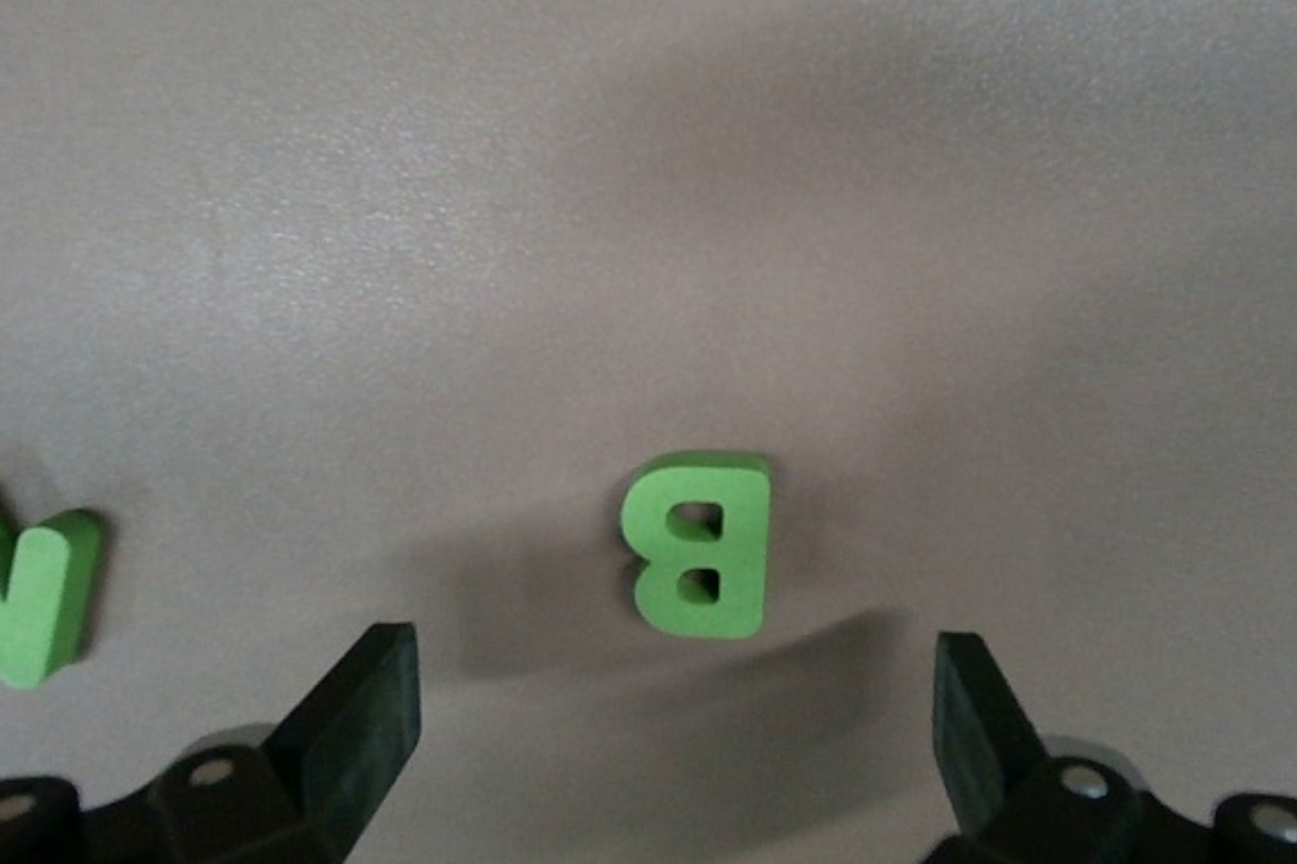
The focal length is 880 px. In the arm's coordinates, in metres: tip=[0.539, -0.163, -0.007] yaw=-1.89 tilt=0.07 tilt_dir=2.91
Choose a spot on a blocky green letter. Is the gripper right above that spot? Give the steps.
Blocky green letter: at (704, 579)
Going straight down, the gripper lands at: (677, 673)
Gap right in the picture ≈ 0.006 m
Gap up in the picture ≈ 0.020 m
Picture right, in the arm's axes = (cos(yaw), sin(yaw)) = (cos(-1.89), sin(-1.89)) = (-0.314, -0.949)
Picture up, in the arm's axes = (-sin(yaw), cos(yaw)) = (0.949, -0.314)
Move = gap right × picture right + gap up × picture up = 0.006 × (-0.314, -0.949) + 0.020 × (0.949, -0.314) = (0.017, -0.012) m
Goal = tip + move = (0.539, -0.163) + (0.017, -0.012) = (0.556, -0.175) m
Distance to move = √(0.017² + (-0.012)²) = 0.021 m
Lined up (within 0.02 m)? 0.021 ≥ 0.02, so no
